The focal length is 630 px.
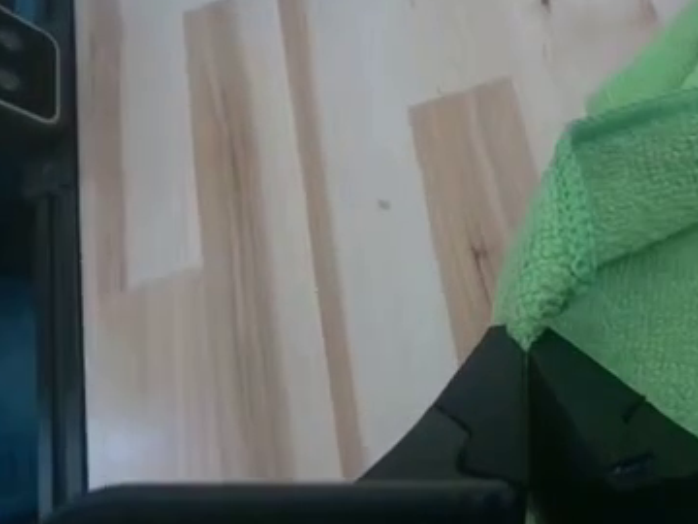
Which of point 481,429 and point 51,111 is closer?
point 481,429

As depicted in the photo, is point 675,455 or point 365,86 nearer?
point 675,455

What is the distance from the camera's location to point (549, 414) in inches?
3.02

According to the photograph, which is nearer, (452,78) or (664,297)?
(664,297)

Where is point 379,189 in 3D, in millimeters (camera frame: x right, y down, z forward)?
(11, -26, 221)

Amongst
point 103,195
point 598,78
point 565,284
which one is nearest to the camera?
point 565,284

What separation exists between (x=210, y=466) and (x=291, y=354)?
0.155 ft

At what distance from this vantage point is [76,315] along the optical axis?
0.263 m

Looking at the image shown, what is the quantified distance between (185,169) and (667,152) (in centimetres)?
19.2

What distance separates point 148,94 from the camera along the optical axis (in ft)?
0.896

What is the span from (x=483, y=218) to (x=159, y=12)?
173 millimetres

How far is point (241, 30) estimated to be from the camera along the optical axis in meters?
0.261

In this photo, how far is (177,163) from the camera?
0.260 meters

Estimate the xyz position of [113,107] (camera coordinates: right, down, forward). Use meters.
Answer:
(-0.097, -0.065, 0.279)

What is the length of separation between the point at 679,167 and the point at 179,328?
0.610 feet

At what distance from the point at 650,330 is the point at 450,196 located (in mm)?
103

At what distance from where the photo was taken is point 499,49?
213 millimetres

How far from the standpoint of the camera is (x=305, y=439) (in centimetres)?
21.4

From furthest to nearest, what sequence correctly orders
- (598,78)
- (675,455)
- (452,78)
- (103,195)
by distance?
(103,195) > (452,78) > (598,78) > (675,455)

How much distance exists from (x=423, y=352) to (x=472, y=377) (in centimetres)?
12.3

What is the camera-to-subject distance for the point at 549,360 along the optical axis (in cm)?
8.5

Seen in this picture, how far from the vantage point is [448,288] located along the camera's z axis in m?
0.204

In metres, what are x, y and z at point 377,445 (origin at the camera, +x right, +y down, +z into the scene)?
(0.010, 0.058, 0.203)
